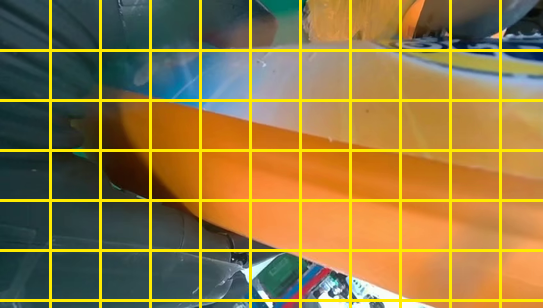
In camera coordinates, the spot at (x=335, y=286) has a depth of 3.64 metres.
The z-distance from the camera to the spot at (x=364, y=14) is 0.45 metres.
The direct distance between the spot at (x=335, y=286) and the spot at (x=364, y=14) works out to 3.80 metres.
